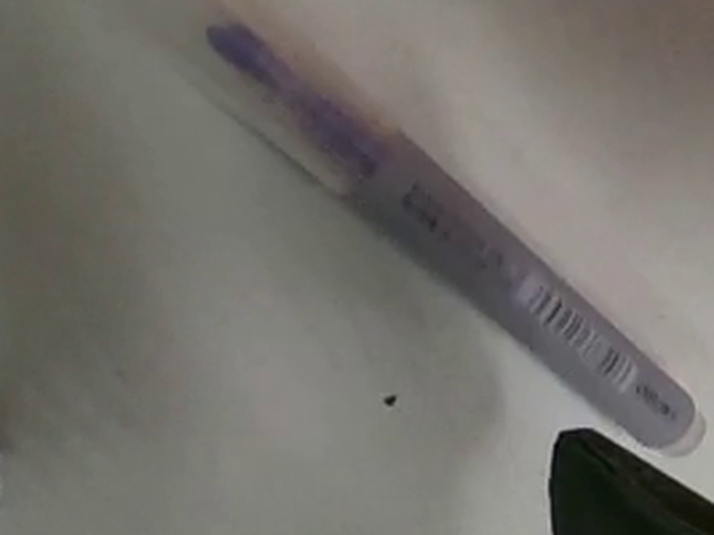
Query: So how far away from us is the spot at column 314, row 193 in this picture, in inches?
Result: 6 in, roughly.
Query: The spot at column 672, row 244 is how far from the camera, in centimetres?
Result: Somewhere near 16 cm.
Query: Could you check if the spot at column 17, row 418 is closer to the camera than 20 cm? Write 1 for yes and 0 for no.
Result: 1
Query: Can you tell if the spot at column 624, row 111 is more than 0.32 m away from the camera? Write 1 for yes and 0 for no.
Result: 0
